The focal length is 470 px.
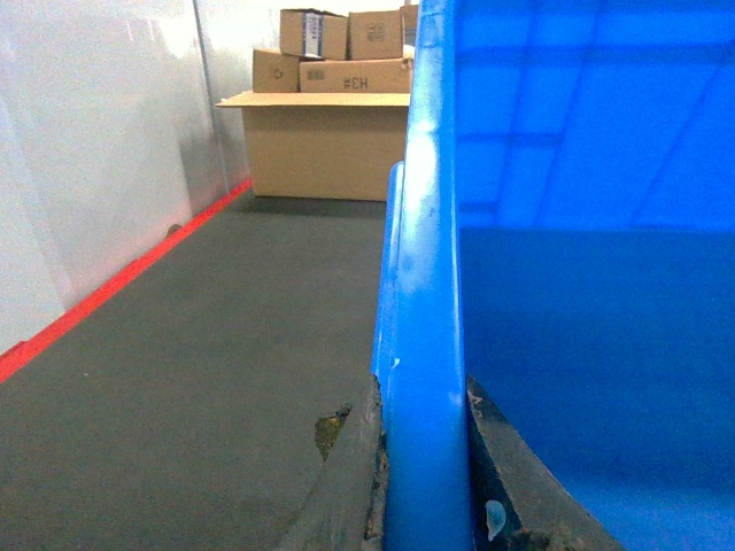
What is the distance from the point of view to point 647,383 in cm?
26.5

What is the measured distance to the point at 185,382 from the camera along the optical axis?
56.1 centimetres

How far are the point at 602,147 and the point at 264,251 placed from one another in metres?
0.735

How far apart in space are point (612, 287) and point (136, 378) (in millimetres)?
538

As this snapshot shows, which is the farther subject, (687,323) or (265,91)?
(265,91)

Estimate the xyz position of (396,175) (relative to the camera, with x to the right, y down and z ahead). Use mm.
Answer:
(7, -43, 177)

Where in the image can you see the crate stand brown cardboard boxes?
(327, 115)

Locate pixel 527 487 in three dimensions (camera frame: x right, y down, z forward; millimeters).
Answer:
(22, 30, 69)

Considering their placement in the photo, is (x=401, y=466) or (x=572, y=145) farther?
(x=572, y=145)

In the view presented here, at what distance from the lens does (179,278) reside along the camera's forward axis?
0.816m

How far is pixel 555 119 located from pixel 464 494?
0.777 ft

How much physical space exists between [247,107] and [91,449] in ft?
2.803

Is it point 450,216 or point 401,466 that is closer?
point 401,466

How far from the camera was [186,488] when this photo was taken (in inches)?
16.66

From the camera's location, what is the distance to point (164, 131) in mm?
981

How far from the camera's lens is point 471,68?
0.781ft

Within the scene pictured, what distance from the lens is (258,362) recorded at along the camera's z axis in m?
0.595

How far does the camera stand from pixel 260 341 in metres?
0.639
